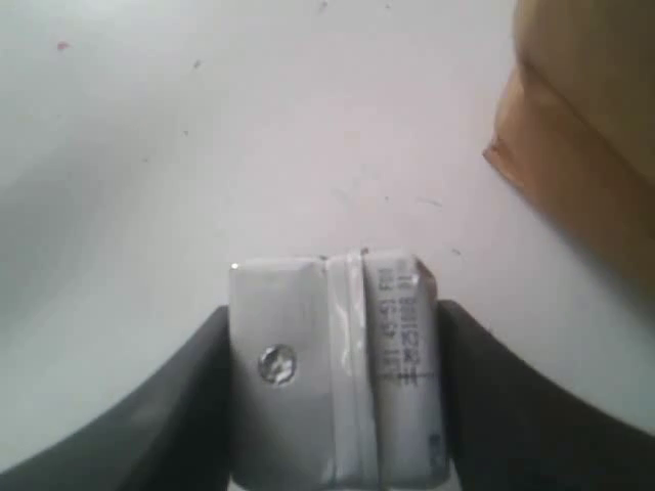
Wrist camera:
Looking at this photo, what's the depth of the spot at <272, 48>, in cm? About 28.2 cm
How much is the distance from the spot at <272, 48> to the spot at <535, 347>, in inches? About 8.0 in
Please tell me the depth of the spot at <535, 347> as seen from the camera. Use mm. About 211 mm
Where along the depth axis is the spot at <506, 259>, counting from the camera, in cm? About 22.5 cm
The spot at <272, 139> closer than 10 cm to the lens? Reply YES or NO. NO
